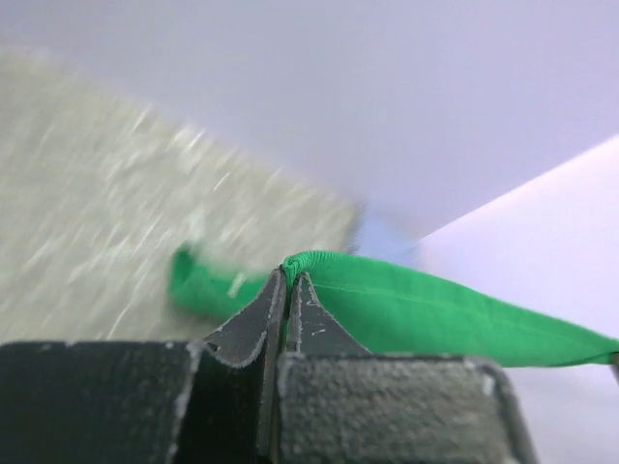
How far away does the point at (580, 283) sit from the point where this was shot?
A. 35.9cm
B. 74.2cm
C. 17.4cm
B
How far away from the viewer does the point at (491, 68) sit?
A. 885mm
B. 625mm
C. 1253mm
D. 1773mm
B
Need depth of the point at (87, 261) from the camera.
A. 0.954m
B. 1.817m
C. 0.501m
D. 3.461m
C
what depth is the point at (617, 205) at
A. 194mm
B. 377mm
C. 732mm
C
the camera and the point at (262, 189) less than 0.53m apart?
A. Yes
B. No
B
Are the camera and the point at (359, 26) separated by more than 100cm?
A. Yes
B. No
B
